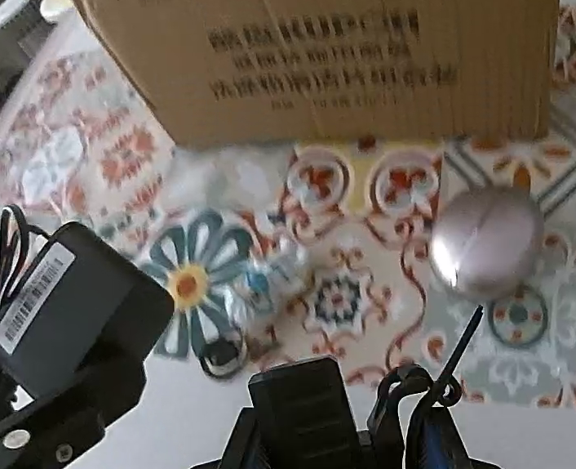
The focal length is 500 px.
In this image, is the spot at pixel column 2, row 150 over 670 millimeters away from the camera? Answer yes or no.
No
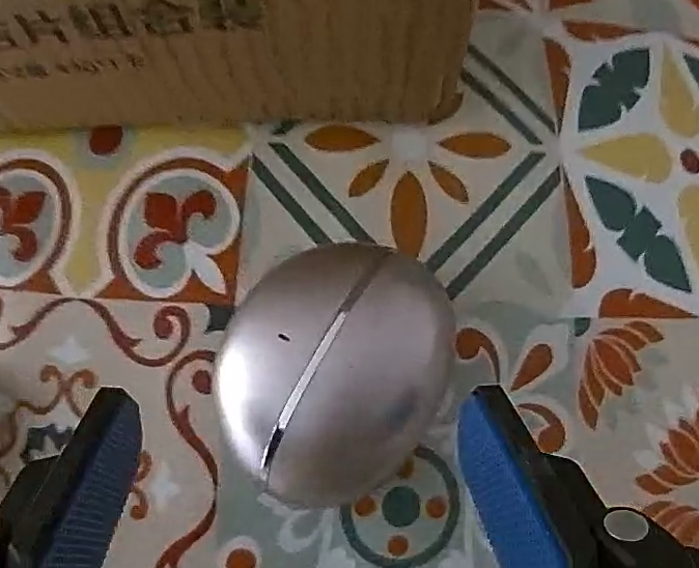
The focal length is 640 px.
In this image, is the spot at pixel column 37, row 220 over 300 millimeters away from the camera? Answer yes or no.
No
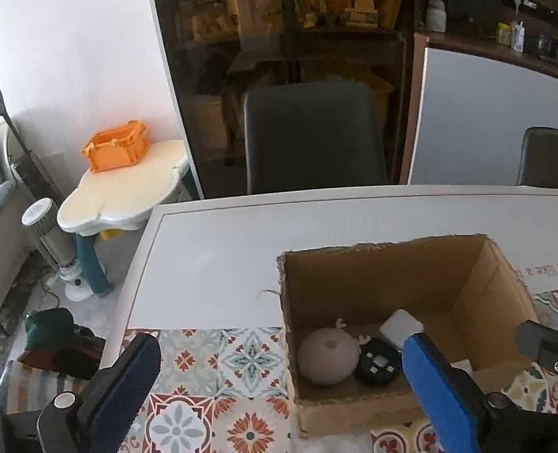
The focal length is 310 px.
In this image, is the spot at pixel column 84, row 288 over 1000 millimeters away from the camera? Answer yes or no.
Yes
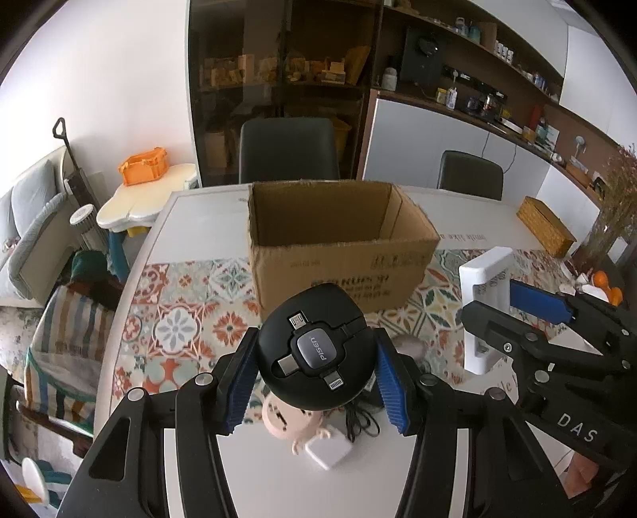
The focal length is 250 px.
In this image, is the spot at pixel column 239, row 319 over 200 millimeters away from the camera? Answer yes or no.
Yes
